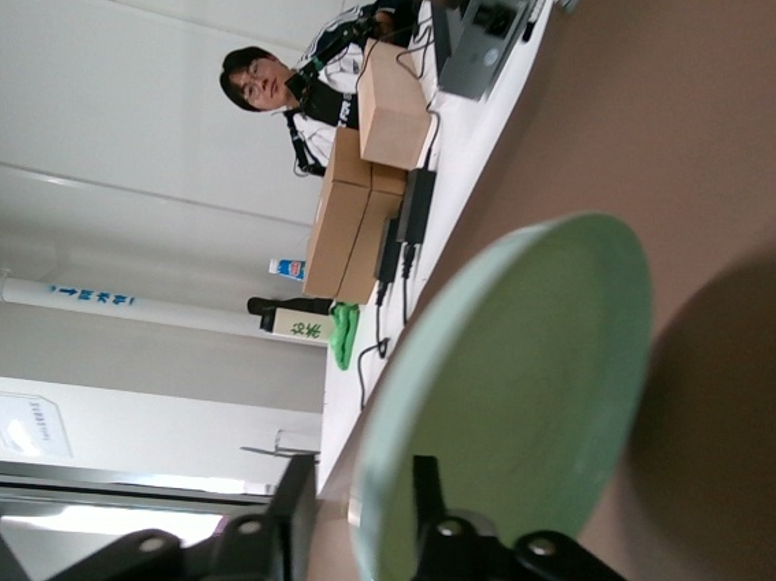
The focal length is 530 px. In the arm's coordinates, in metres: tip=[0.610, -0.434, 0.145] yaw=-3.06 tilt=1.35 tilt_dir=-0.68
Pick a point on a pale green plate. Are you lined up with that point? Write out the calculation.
Pale green plate: at (513, 383)
Spot straight below the gripper: (752, 514)
Offset right in the picture ≈ 0.001 m
Offset up in the picture ≈ 0.043 m
Picture right, in the arm's axes = (cos(yaw), sin(yaw)) = (cos(-3.06), sin(-3.06)) = (-0.997, -0.082)
Picture up, in the arm's axes = (-sin(yaw), cos(yaw)) = (0.082, -0.997)
Move = offset right × picture right + offset up × picture up = 0.001 × (-0.997, -0.082) + 0.043 × (0.082, -0.997) = (0.003, -0.043) m
Goal = tip + move = (0.610, -0.434) + (0.003, -0.043) = (0.613, -0.477) m
Distance to move = √(0.003² + (-0.043)²) = 0.043 m
Lined up (within 0.02 m)? 0.043 ≥ 0.02, so no
